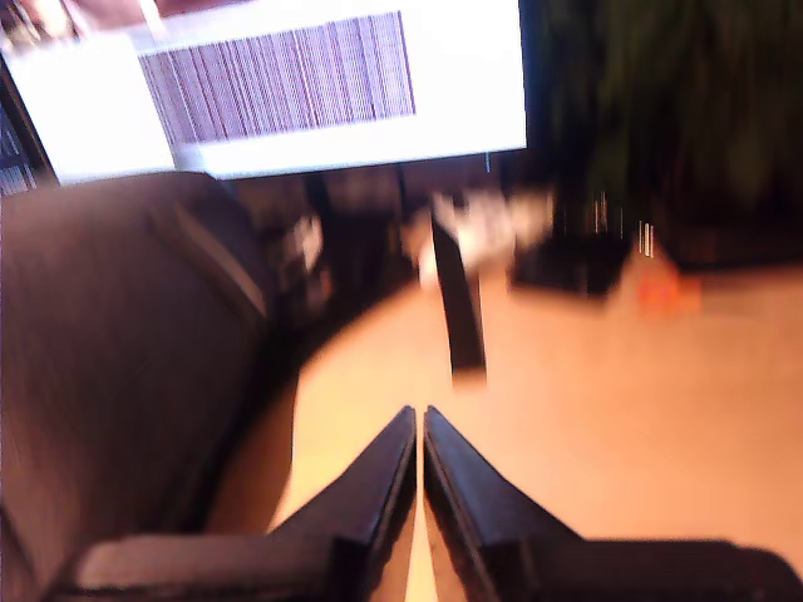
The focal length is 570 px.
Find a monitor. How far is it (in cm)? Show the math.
Location: (227, 88)
Edges: (19, 91), (523, 91)
Apparent size = 523 - 19 = 504 px
True size ≈ 53.5 cm
Distance = focal length * true size / apparent size = 570 * 53.5 / 504 = 60.5 cm
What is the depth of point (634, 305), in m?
0.491
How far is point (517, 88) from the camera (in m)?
0.524
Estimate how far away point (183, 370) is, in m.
0.380
